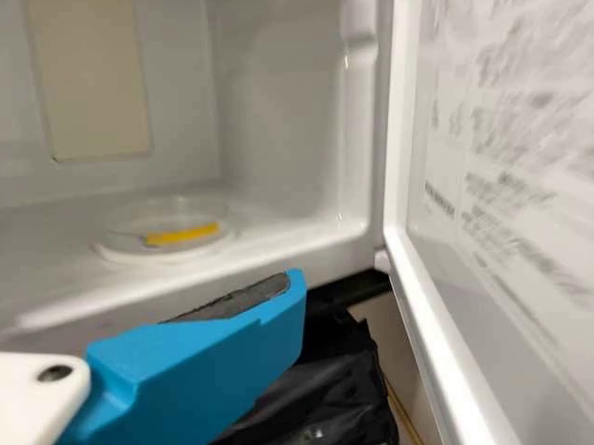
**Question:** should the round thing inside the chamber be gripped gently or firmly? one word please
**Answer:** gently

**Question:** Which has the lower depth value, the point at (x=275, y=211) or the point at (x=357, y=258)? Tell me briefly.
**Answer:** Should be the point at (x=357, y=258).

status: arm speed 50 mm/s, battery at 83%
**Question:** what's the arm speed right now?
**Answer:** the arm speed is 50 mm/s.

**Question:** What is the distance between the camera and the petri dish at (x=166, y=226) in cm? Answer in a sentence.
**Answer:** The depth is 38.7 centimetres.

**Question:** Compare the depth of the point at (x=160, y=164) and the point at (x=319, y=49). Which is farther? Tell me briefly.
**Answer:** Probably the point at (x=160, y=164).

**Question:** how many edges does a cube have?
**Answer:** twelve edges

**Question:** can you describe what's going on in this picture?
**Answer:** a blue gripper finger is in front of an open white chamber with a clear round dish inside. the door is swung open on the right and has blurry printed text on it. something black and crinkly is down below the opening.

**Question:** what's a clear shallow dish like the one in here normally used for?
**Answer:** growing cell or microbe cultures

**Question:** How far from the camera would you say the point at (x=202, y=130) is in cm? Answer in a sentence.
**Answer:** The point at (x=202, y=130) sits about 48.9 centimetres away.

